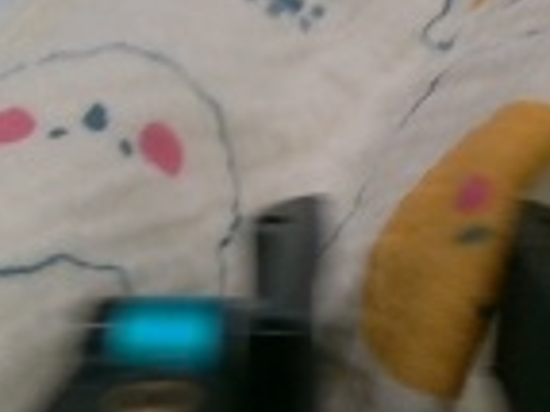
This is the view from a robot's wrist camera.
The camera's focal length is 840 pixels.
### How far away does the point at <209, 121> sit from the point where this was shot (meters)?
Somewhere near 0.160 m.

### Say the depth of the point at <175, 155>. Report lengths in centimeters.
I'd say 14.4 cm.

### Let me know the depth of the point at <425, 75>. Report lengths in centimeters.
16.5 cm.

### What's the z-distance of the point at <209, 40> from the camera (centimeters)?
The camera is 17.8 cm from the point at <209, 40>.

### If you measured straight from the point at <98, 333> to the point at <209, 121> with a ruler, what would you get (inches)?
That's roughly 3.3 in.

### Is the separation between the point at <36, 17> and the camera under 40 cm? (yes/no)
yes

